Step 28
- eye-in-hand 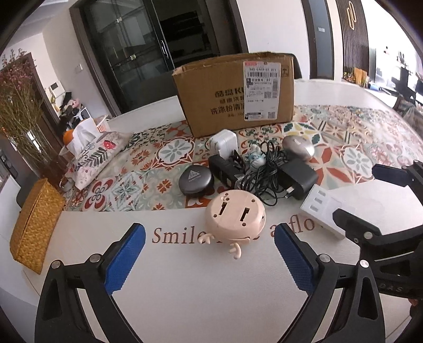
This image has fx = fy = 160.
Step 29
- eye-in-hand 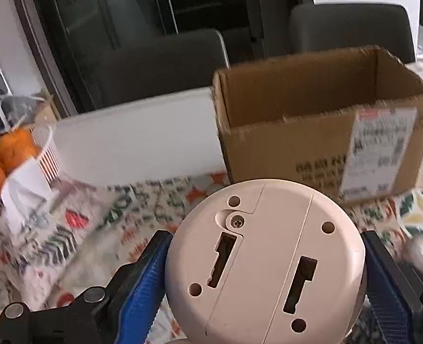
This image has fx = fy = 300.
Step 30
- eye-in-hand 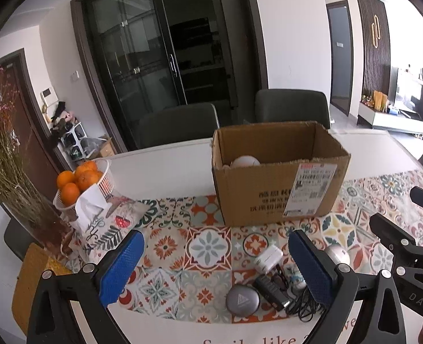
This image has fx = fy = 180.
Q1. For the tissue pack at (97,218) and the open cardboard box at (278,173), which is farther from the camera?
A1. tissue pack

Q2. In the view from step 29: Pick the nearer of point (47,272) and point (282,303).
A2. point (282,303)

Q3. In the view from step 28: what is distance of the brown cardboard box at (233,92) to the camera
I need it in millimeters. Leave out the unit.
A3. 278

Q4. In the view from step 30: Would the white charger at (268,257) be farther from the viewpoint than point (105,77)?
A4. no

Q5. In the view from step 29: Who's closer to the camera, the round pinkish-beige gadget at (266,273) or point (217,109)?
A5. round pinkish-beige gadget at (266,273)

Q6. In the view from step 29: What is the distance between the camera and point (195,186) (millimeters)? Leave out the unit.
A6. 460

